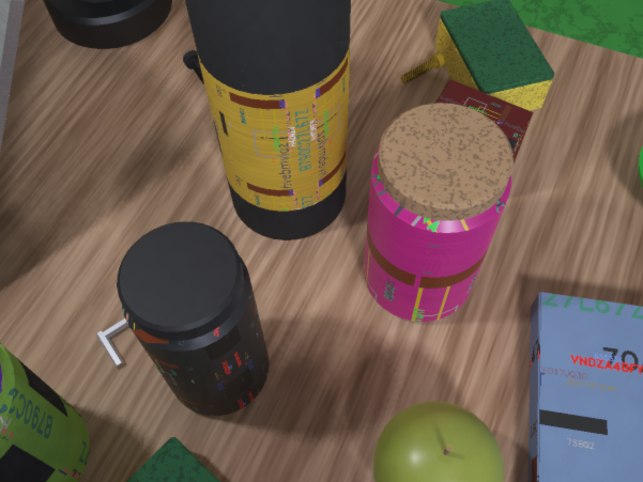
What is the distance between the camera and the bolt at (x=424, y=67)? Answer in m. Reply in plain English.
0.570 m.
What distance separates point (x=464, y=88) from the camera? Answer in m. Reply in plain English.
The depth is 0.488 m.
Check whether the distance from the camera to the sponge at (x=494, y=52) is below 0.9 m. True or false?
true
